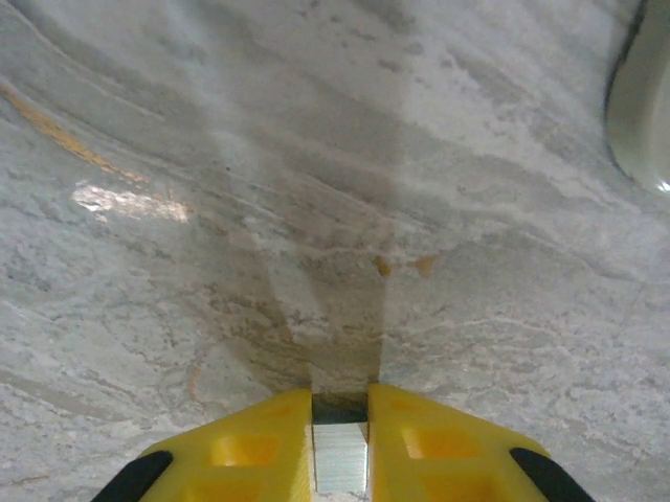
[request] What's the z-distance of the staples at <340, 460> from the camera? Answer in a sentence.
[reply] It's 0.101 m away.
[request] camera to the spot at pixel <108, 332> distance pls
Answer in a sentence.
[reply] I'd estimate 0.081 m.
[request] Camera-to-spot at pixel <404, 175> range? Tell me briefly.
[reply] Approximately 0.068 m.
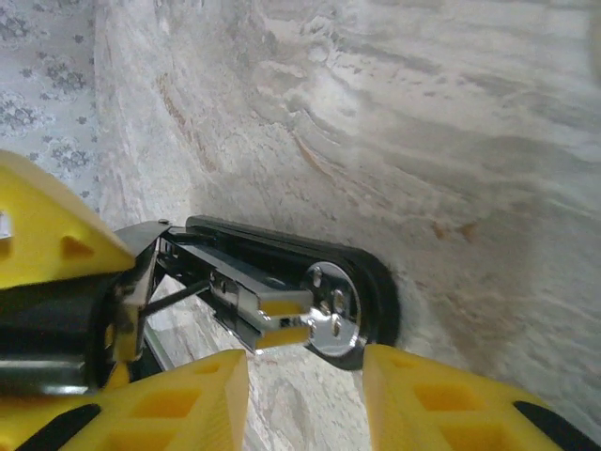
[request] What's the z-distance of the open metal magazine at <254, 303> from the camera? Answer in a sentence.
[reply] It's 0.110 m away.
[request] camera to the spot at pixel <417, 105> distance pls
Answer in a sentence.
[reply] I'd estimate 0.094 m.
[request] Camera-to-spot at pixel <202, 150> range? Tell me briefly.
[reply] Approximately 0.212 m.
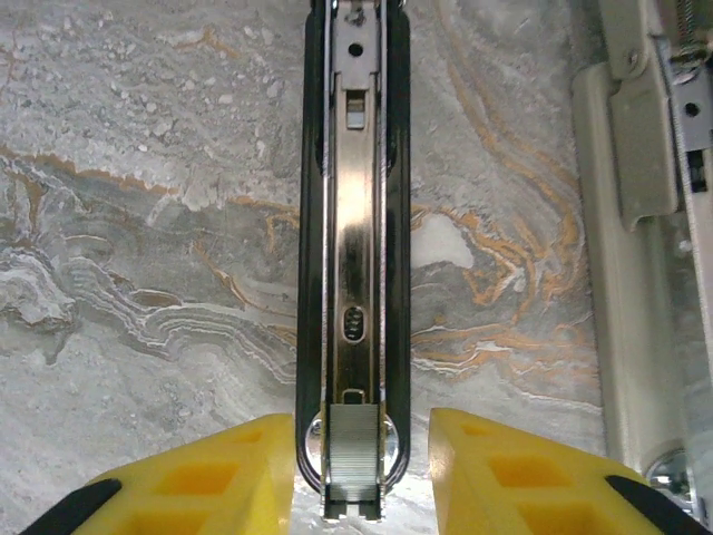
[request] What's the z-distance of the spot at pixel <565, 246> from the camera? Answer in a sentence.
[reply] It's 0.138 m away.
[request] camera to the stapler at <355, 224> distance pls
Answer in a sentence.
[reply] I'd estimate 0.112 m.
[request] Camera-to-spot at pixel <113, 45> range? Tell me briefly.
[reply] Approximately 0.140 m.
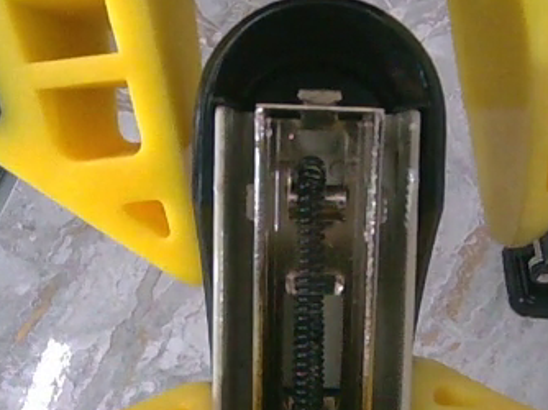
[request] What's the z-distance of the stapler at <310, 182> from the camera? Answer in a sentence.
[reply] It's 0.067 m away.
[request] camera to the spot at pixel <338, 209> distance pls
Answer in a sentence.
[reply] I'd estimate 0.068 m.
[request] Camera-to-spring at <307, 314> range? Tell me briefly.
[reply] Approximately 0.069 m.
